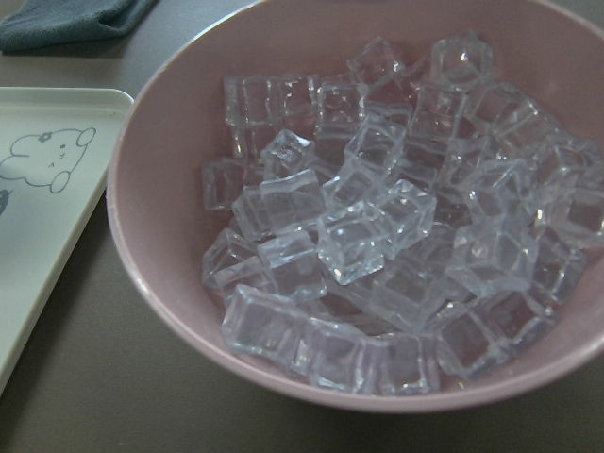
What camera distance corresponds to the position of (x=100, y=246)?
264 millimetres

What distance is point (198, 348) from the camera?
12.3cm

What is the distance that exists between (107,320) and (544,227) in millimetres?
216

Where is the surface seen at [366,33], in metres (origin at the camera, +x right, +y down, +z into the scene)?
(0.033, -0.102, 0.228)

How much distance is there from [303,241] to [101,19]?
0.32 metres

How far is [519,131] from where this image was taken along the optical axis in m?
0.19

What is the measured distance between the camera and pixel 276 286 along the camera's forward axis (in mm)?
176

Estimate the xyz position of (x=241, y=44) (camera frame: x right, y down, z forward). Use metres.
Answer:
(-0.030, -0.091, 0.216)

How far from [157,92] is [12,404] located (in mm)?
171

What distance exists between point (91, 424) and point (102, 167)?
166 mm

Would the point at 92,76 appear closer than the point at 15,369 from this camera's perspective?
No

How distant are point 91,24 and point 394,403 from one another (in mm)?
389

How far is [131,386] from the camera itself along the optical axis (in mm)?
216

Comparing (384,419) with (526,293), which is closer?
(526,293)

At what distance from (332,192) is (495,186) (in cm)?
6.6

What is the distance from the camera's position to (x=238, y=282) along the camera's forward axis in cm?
18.4

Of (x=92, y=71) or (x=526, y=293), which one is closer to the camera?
(x=526, y=293)

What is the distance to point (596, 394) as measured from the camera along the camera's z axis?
18.9 centimetres

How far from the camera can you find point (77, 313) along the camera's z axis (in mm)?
242

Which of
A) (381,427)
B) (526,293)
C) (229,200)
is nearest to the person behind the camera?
(526,293)

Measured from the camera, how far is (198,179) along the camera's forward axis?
0.707 feet

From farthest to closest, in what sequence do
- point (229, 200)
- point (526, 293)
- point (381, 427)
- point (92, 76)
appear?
point (92, 76), point (229, 200), point (381, 427), point (526, 293)

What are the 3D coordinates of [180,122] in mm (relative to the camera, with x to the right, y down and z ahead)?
(-57, -50, 204)
